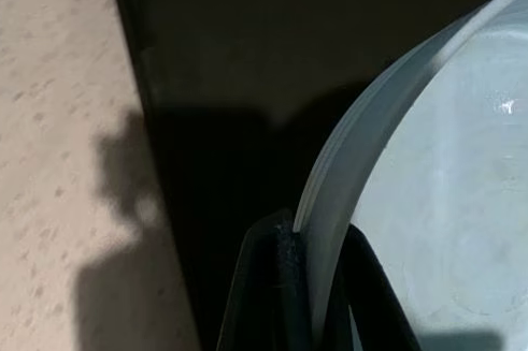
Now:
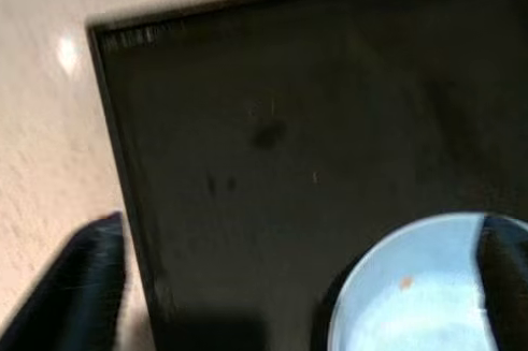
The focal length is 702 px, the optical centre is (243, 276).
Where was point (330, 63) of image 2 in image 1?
out of view
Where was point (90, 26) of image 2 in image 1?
out of view
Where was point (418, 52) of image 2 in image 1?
out of view
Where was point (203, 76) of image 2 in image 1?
out of view
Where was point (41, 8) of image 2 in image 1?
out of view
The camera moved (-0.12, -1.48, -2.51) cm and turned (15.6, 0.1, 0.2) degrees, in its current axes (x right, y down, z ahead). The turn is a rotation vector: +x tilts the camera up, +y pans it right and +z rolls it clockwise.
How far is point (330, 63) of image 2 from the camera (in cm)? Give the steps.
Match in image 1: out of view, so can't triangulate
Estimated depth ≈ 35.4 cm
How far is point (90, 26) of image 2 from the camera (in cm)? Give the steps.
Match in image 1: out of view, so can't triangulate
Estimated depth ≈ 34.7 cm
